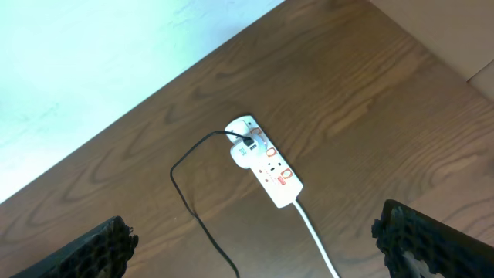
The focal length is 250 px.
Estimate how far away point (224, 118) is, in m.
0.59
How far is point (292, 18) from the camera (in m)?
0.62
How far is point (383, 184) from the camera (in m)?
0.47
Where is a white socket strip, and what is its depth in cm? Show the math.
Location: (280, 181)
Edges: (251, 169), (278, 150)
Size in pixels = sqrt((278 - 251)^2 + (169 - 150)^2) = 33 px
Physical size ≈ 6.7 cm
Depth = focal length * physical size / size in pixels = 250 * 6.7 / 33 = 50.8 cm
